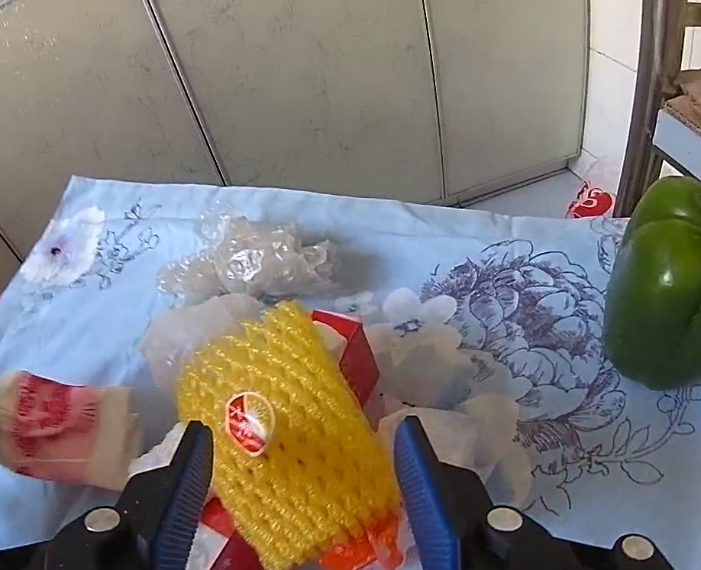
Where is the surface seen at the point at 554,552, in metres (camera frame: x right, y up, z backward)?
(0.036, -0.045, -0.066)

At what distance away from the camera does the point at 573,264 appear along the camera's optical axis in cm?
23.2

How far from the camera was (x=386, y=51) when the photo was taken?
27.13 inches

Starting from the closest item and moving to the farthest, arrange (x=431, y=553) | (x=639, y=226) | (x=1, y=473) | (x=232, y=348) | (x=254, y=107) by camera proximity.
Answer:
1. (x=431, y=553)
2. (x=232, y=348)
3. (x=639, y=226)
4. (x=1, y=473)
5. (x=254, y=107)

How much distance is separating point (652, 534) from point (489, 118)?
0.827 meters

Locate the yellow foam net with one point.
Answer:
[294, 440]

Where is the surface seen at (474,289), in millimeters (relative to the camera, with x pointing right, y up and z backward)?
(65, -2, -241)

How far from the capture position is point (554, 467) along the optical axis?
0.580 ft

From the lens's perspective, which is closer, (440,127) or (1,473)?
(1,473)

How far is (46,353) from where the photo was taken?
0.268 m

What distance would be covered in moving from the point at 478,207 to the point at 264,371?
0.919 m

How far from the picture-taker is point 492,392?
0.676 ft

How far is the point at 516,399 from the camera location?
0.201 metres

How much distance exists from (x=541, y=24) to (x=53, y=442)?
0.934 m

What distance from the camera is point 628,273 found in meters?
0.167

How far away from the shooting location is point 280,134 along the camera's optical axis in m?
0.728

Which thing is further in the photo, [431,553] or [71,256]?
[71,256]

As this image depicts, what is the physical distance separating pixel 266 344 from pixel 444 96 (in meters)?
0.748
